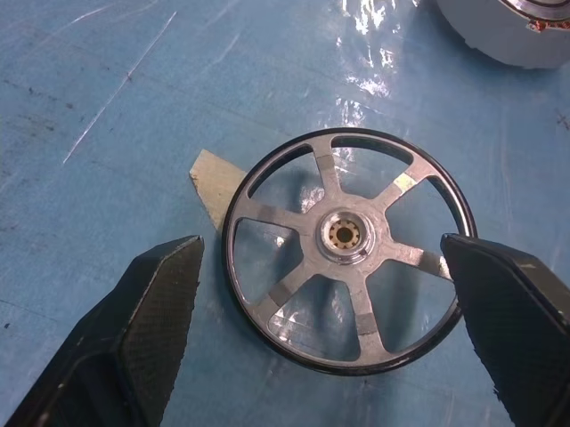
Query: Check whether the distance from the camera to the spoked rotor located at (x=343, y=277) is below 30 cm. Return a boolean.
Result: True
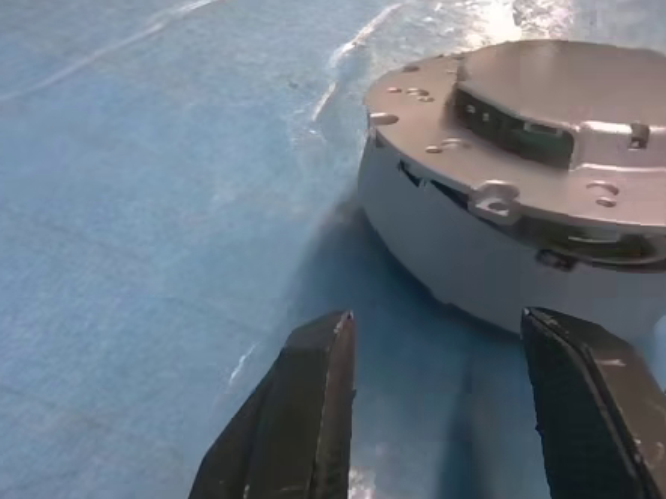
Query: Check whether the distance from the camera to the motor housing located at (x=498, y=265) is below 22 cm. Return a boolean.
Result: True
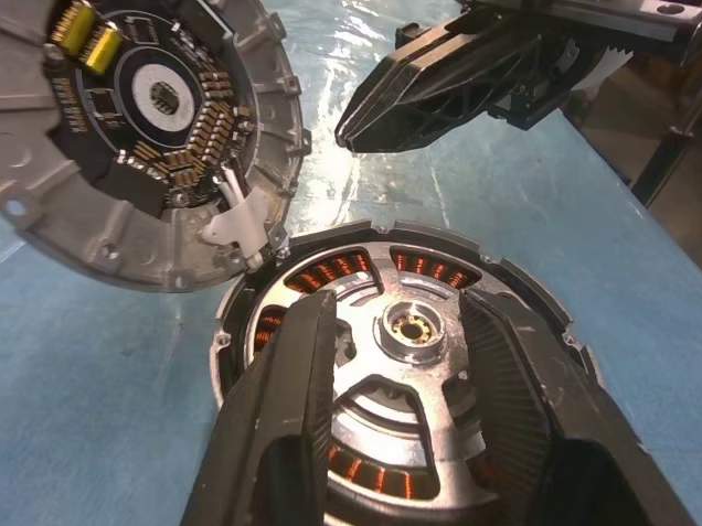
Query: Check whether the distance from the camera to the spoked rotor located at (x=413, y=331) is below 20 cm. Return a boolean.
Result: True
